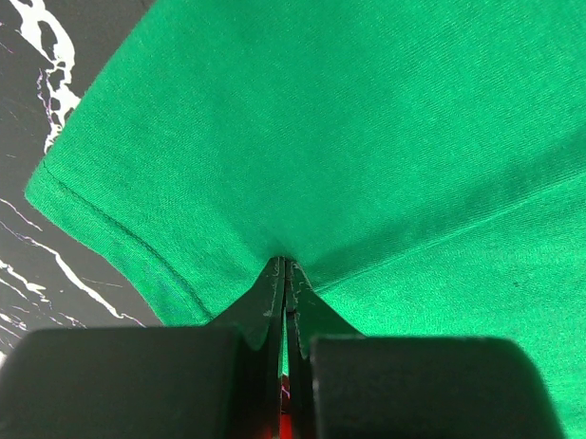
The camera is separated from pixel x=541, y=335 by 14.3 centimeters.
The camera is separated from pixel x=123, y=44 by 10.8 centimeters.
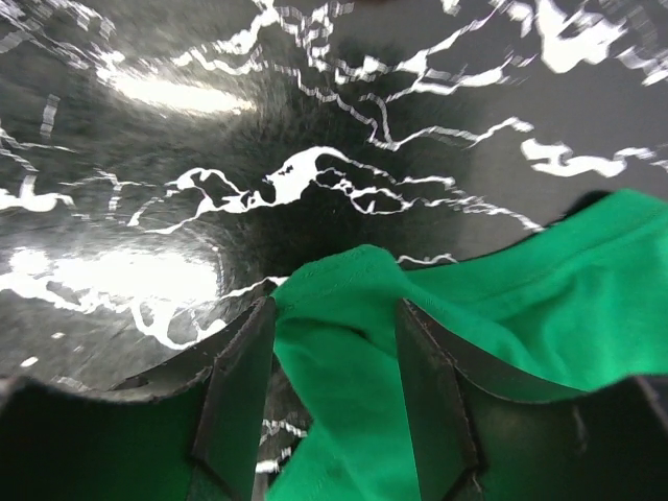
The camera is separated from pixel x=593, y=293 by 18.2 centimeters.
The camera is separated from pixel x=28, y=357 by 16.0 centimeters.
